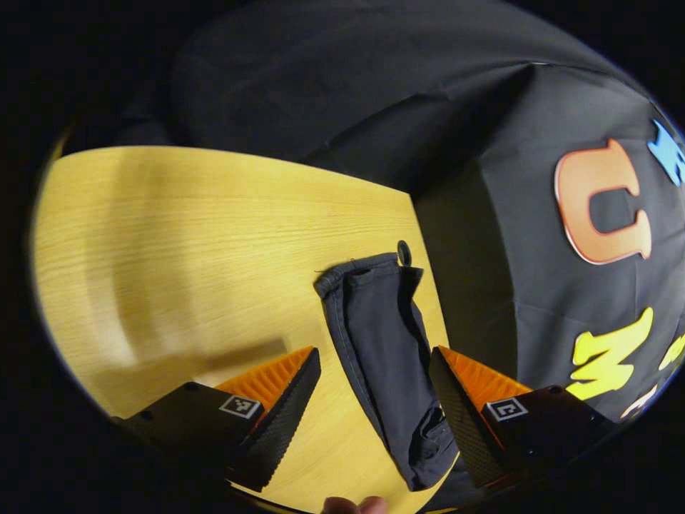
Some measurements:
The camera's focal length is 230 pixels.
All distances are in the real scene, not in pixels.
The point at (493, 171) from the point at (417, 253), distance? Round it. Tell me briefly.
Answer: Roughly 26 cm.
what depth is the point at (493, 171) at
Round it. Answer in a sentence.
Answer: I'd estimate 36 cm.
Estimate how far the point at (442, 128) lies from the point at (571, 315) in the physical scene. Round it. Answer in a sentence.
Answer: My estimate is 57 cm.
